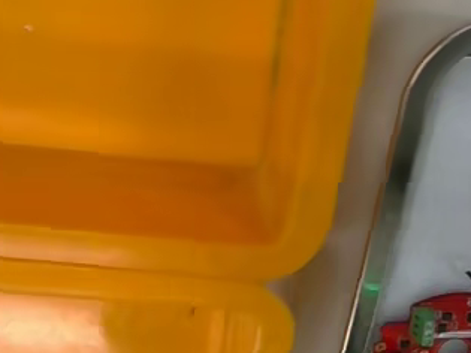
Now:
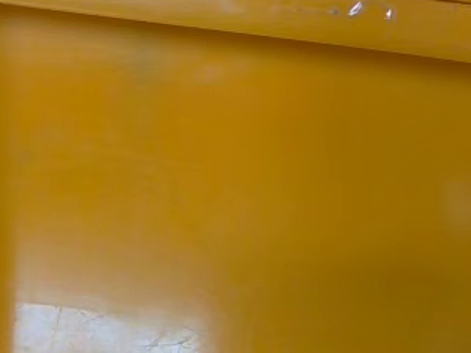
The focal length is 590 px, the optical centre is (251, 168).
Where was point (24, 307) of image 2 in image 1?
out of view
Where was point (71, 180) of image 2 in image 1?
out of view
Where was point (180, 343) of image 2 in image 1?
out of view
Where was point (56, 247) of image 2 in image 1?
out of view
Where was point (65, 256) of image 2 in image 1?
out of view
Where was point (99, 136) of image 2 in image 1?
out of view
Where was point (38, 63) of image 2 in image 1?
out of view
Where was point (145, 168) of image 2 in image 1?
out of view
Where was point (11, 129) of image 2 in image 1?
out of view
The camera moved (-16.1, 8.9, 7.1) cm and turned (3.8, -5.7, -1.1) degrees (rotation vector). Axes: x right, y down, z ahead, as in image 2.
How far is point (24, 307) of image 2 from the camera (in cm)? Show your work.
In image 1: out of view, so can't triangulate
Depth ~ 27.0 cm
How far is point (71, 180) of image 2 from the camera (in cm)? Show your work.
In image 1: out of view, so can't triangulate
Depth ~ 24.8 cm
